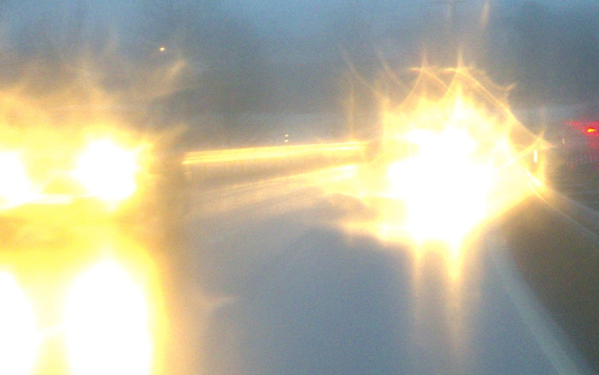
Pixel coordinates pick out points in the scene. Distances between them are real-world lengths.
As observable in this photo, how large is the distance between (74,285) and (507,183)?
826 centimetres

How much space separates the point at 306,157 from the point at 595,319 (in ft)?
120

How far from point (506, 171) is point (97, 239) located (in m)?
8.11

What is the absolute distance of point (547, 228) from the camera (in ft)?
80.3

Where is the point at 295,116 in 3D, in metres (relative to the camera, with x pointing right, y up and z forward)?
(-0.11, 2.14, 49.50)

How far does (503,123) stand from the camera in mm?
25212

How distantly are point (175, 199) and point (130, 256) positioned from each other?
1.17 metres

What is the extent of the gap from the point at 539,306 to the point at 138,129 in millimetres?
9077

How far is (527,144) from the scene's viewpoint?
25.0m

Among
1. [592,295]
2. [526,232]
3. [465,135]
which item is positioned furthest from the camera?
[465,135]

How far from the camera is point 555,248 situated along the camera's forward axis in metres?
19.8

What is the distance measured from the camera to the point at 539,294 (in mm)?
14498

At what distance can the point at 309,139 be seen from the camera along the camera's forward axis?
49747 mm

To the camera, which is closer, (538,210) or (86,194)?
(86,194)

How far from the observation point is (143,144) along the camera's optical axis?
64.5ft

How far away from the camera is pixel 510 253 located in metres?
19.0

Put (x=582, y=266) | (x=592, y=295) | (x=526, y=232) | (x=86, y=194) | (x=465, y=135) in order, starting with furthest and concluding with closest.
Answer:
(x=465, y=135)
(x=526, y=232)
(x=86, y=194)
(x=582, y=266)
(x=592, y=295)

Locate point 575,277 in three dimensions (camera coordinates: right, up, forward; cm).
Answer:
(279, -90, 1656)

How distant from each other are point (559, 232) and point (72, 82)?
3018cm

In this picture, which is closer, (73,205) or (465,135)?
(73,205)

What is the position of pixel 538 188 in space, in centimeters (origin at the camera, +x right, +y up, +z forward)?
(366, -2, 2507)

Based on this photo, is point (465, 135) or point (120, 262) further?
point (465, 135)

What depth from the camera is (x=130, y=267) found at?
19641 mm
